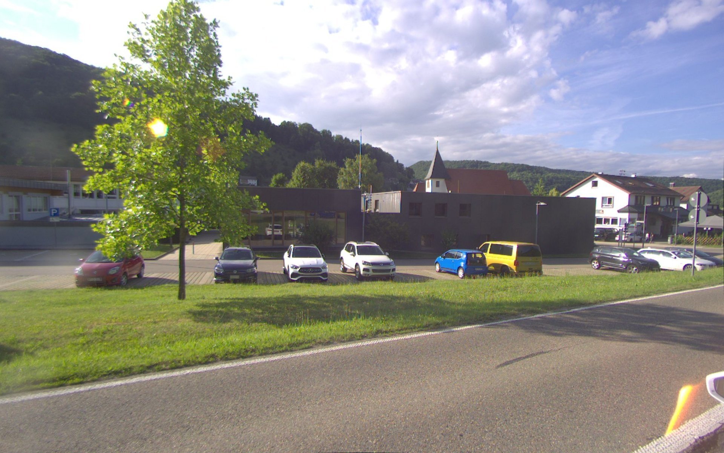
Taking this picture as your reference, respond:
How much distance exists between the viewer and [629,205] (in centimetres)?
5600

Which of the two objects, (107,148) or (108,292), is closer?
(107,148)

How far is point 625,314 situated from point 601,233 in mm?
56851

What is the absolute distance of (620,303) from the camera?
7569 millimetres

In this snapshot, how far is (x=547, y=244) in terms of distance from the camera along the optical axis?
37755mm

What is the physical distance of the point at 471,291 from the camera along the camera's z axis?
414 inches

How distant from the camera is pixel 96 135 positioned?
26.8 ft

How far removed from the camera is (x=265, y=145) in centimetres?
994

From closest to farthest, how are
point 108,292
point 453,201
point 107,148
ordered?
point 107,148, point 108,292, point 453,201

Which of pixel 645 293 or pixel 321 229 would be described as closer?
pixel 645 293

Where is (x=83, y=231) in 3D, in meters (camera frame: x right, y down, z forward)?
(-21.63, 0.20, 28.53)

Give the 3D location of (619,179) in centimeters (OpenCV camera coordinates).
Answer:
(4191, -792, 6106)

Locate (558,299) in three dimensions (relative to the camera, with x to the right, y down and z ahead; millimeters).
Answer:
(4057, 1422, 7770)

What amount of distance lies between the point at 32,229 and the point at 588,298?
115ft

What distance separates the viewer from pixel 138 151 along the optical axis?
10.2 m

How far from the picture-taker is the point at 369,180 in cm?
7198

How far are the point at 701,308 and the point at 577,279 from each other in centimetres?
668

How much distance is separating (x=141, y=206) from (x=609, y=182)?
66.2m

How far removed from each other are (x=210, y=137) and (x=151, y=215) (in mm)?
2592

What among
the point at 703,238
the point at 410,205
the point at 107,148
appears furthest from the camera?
the point at 703,238

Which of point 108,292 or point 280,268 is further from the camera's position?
point 280,268

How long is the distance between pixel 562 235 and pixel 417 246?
54.1 feet

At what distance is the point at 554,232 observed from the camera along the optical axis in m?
37.8
